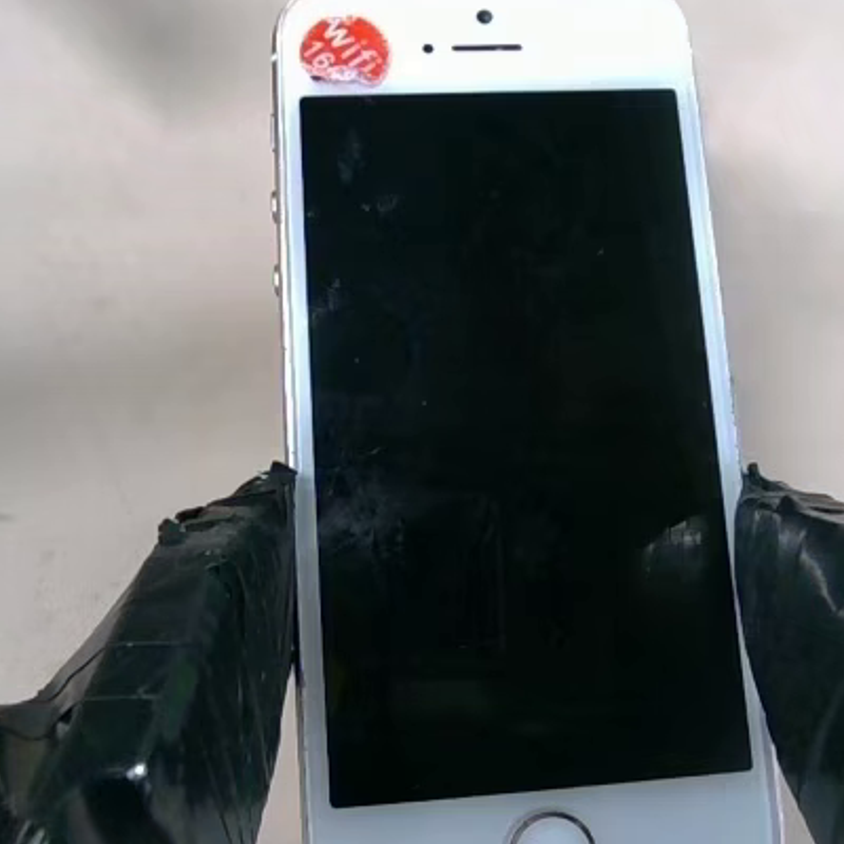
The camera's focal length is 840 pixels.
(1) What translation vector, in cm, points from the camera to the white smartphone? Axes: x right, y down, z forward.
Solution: (1.2, 3.3, 9.4)
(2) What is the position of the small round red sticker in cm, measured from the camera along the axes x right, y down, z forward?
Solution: (-1.2, -5.3, 11.1)
